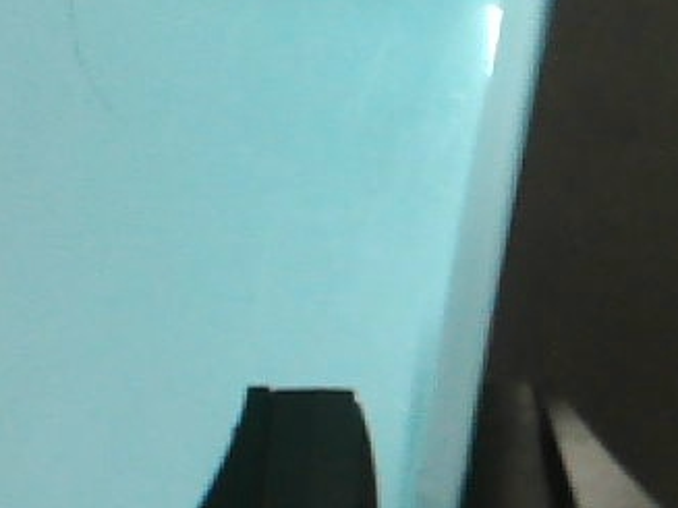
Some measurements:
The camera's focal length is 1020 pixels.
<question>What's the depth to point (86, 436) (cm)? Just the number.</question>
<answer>21.7</answer>
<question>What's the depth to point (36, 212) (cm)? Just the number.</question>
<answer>21.8</answer>
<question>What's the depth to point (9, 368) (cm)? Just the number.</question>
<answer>21.8</answer>
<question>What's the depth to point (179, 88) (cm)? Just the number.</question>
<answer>21.6</answer>
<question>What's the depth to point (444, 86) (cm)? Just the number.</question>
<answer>21.4</answer>
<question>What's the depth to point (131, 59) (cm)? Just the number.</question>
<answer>21.8</answer>
